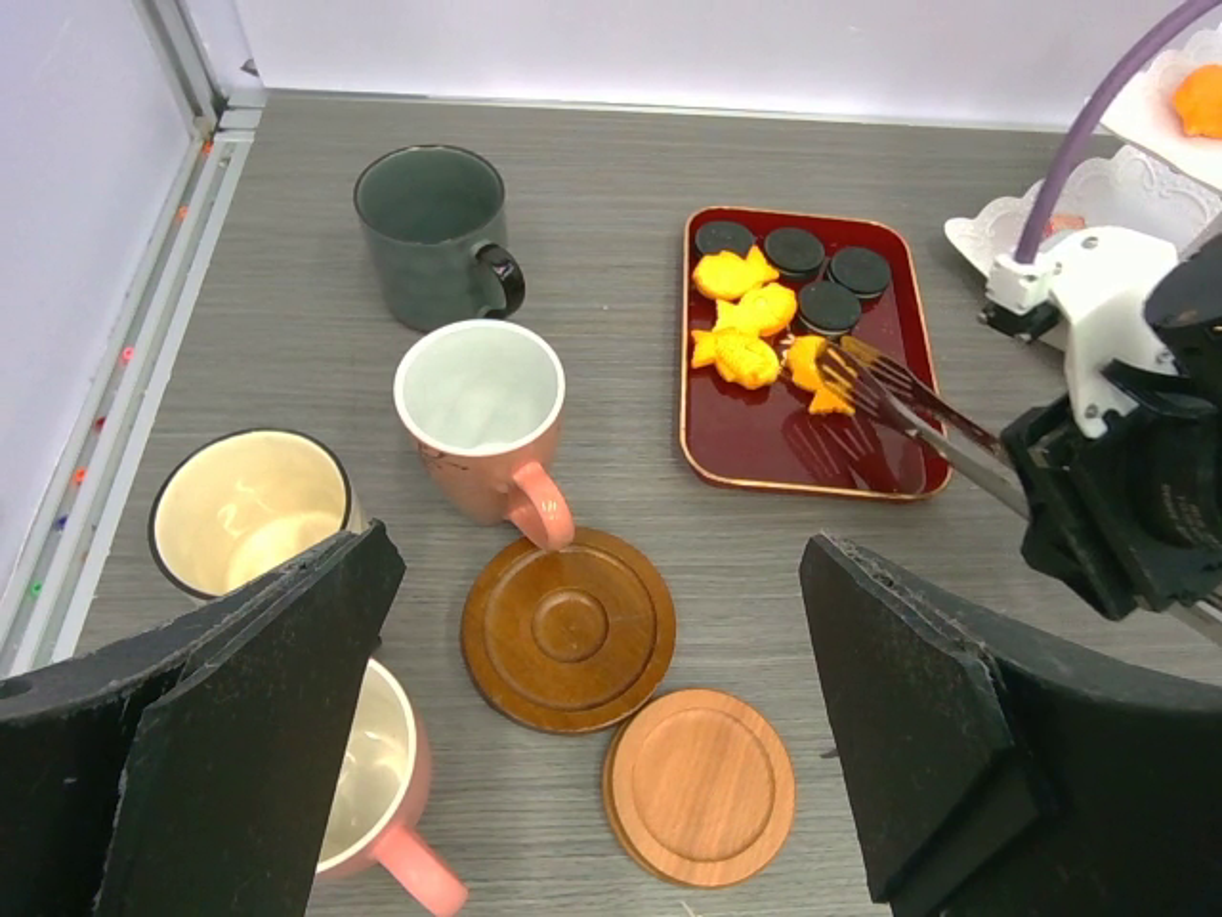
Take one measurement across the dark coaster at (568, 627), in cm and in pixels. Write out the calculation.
Physical size: about 11.0 cm
Opposite edges: (461, 630), (674, 630)
Apparent size = 674 - 461 = 213 px
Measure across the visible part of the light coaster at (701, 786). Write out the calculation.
Physical size: about 9.2 cm
Opposite edges: (602, 788), (795, 788)
Apparent size = 795 - 602 = 193 px
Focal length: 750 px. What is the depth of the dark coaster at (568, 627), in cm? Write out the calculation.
Distance from the camera = focal length * physical size / apparent size = 750 * 11.0 / 213 = 38.7 cm
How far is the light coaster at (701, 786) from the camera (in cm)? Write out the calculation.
Distance from the camera = focal length * physical size / apparent size = 750 * 9.2 / 193 = 35.8 cm
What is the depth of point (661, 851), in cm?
34.0
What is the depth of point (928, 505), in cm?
45.9
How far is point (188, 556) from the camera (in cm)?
34.2
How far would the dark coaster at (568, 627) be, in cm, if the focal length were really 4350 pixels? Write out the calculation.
Distance from the camera = focal length * physical size / apparent size = 4350 * 11.0 / 213 = 224.6 cm
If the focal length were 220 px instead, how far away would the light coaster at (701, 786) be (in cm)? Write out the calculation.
Distance from the camera = focal length * physical size / apparent size = 220 * 9.2 / 193 = 10.5 cm
